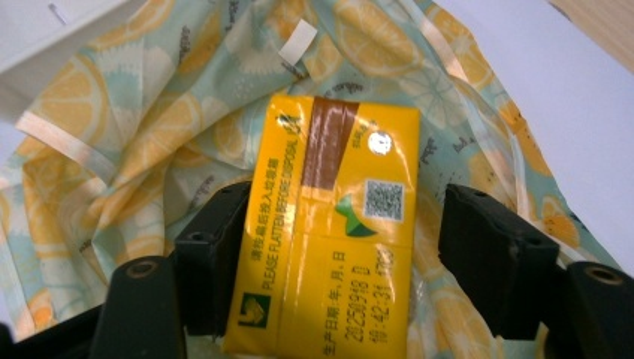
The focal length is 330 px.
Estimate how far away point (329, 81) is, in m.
0.165
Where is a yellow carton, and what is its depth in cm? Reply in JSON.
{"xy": [320, 304], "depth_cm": 7.7}
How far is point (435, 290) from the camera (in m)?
0.167
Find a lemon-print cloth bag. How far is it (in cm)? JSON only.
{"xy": [141, 123], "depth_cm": 13.8}
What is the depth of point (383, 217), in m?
0.079
